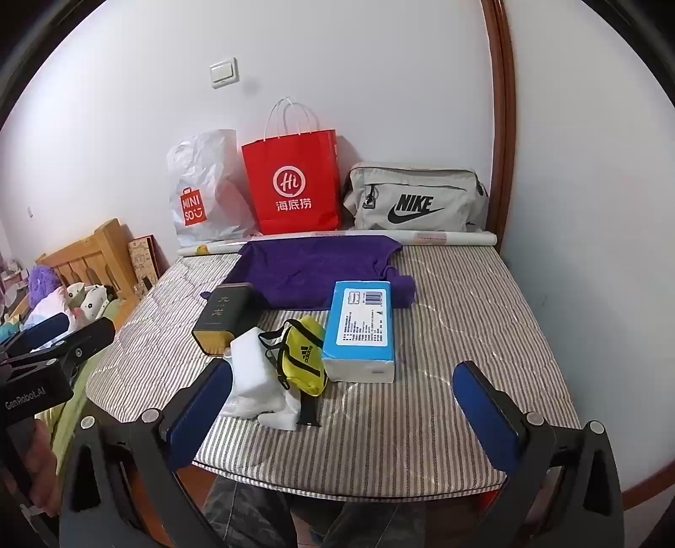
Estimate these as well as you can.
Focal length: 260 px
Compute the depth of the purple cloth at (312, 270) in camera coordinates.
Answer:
Estimated at 559 millimetres.
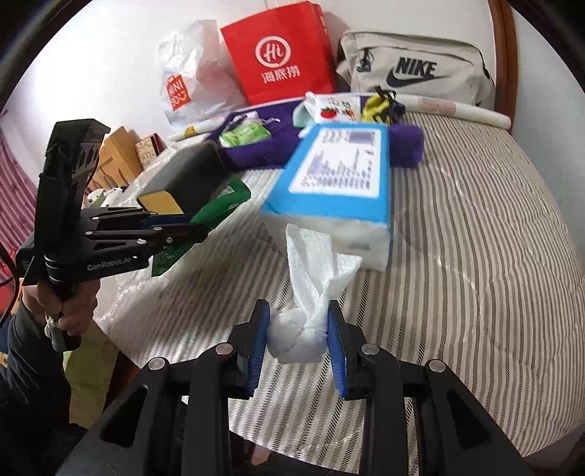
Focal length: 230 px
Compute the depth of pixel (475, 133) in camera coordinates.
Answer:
Estimated at 276 millimetres.
